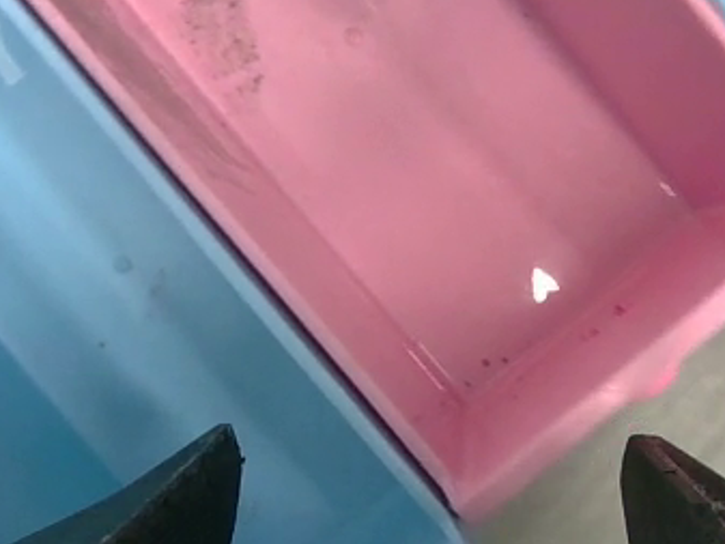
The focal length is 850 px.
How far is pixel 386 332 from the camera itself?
0.614 ft

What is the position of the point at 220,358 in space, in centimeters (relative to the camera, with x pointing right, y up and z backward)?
(-3.1, -2.0, -19.4)

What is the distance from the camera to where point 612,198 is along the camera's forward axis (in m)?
0.183

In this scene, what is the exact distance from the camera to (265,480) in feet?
0.632

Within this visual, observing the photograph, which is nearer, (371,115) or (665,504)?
(665,504)

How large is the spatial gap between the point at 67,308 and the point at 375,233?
7.1 cm

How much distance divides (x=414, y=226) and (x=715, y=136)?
7.0 centimetres

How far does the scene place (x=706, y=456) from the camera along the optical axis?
0.184 metres

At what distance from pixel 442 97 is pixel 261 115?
40 mm

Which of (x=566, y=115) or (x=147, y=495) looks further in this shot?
(x=566, y=115)

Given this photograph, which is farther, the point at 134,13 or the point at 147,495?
the point at 134,13

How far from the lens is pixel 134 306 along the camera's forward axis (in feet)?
0.643

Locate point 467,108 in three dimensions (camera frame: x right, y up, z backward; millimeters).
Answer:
(23, 36, -187)

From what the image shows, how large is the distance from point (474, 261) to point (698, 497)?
0.301 ft

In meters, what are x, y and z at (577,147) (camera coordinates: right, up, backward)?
(0.047, 0.027, -0.184)

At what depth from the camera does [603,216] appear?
0.183 m

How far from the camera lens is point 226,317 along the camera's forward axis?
0.194m

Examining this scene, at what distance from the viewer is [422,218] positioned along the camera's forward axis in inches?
7.43

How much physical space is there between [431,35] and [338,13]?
21mm

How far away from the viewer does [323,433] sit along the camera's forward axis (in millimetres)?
191
